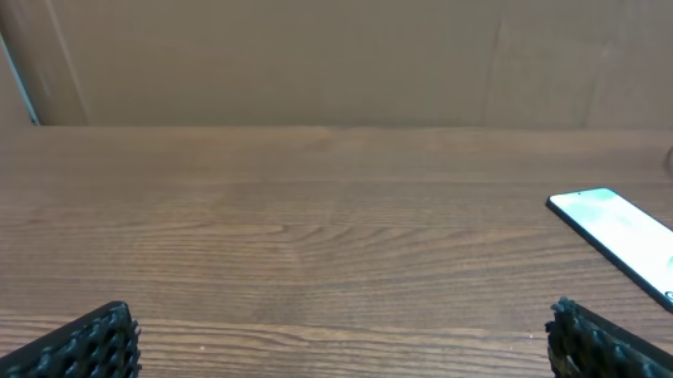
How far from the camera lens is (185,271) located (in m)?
0.35

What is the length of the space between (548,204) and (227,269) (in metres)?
0.33

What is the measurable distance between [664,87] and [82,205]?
766mm

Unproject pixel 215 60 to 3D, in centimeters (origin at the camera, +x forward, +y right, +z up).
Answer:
(60.6, -18.2, 19.2)

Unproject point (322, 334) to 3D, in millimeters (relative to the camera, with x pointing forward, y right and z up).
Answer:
(295, -11, -105)

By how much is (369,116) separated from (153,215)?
0.34 meters

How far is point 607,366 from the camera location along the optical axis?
0.07 meters

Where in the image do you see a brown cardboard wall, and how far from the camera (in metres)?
(305, 30), 0.569 metres

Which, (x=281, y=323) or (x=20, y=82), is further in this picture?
(x=20, y=82)

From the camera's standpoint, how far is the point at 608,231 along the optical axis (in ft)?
1.23

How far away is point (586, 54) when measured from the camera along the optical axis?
54.9 cm

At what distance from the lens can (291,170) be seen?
1.659 ft

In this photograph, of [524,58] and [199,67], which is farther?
[199,67]

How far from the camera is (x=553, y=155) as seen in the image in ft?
1.72

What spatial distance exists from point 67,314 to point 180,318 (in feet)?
0.30

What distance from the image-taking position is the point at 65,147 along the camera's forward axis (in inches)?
22.96

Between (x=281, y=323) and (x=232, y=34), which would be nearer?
(x=281, y=323)

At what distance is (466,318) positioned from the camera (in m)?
0.30
